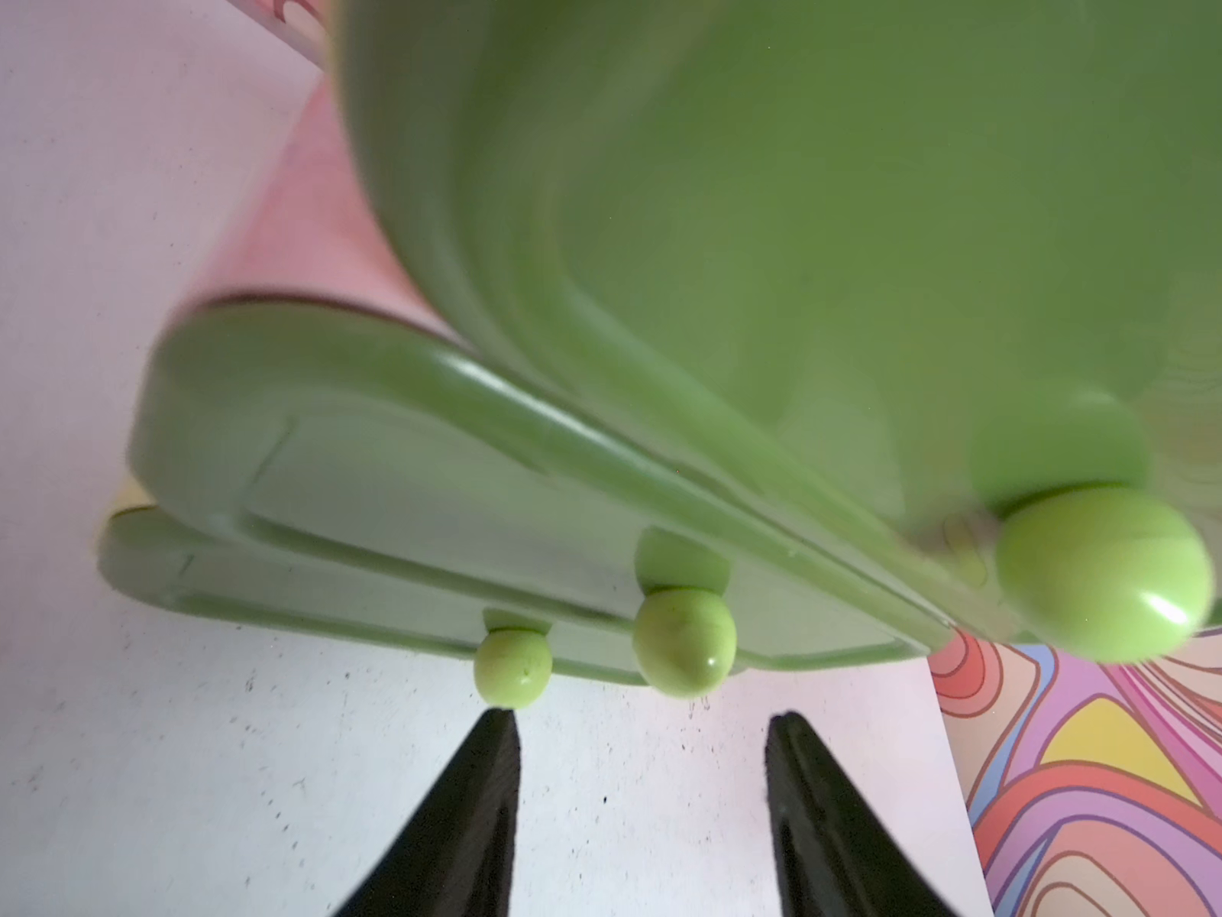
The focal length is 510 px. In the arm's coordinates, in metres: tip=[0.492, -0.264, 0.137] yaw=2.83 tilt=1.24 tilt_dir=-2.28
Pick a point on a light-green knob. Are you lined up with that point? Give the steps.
Light-green knob: pixel (1105, 568)
Where the gripper would land if lowered vertically: (378, 772)
Gap right in the picture ≈ 0.000 m
Gap up in the picture ≈ 0.012 m
Picture right, in the arm's axes = (cos(yaw), sin(yaw)) = (cos(2.83), sin(2.83)) = (-0.952, 0.307)
Picture up, in the arm's axes = (-sin(yaw), cos(yaw)) = (-0.307, -0.952)
Move = gap right · picture right + gap up · picture up = 0.000 · (-0.952, 0.307) + 0.012 · (-0.307, -0.952) = (-0.004, -0.011) m
Target = tip + move = (0.492, -0.264) + (-0.004, -0.011) = (0.488, -0.275) m
Length of the move = √((-0.004)² + (-0.011)²) = 0.012 m
Lined up (within 0.02 m)? 0.012 < 0.02, so yes
